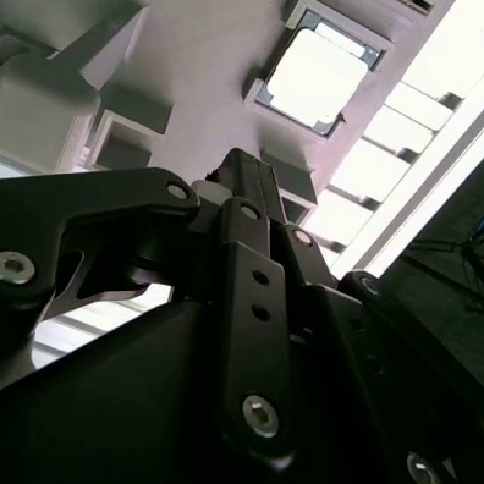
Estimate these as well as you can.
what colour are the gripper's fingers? they're black.
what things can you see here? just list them black gripper fingers, metal screws, a pale panel with a square opening, bright light strips
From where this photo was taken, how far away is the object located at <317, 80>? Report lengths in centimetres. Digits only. 26
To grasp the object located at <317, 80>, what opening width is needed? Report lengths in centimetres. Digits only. 4
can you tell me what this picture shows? it's a close-up of a robot gripper's jointed fingers in front of a pale surface with a bright square opening and a row of bright white panels.
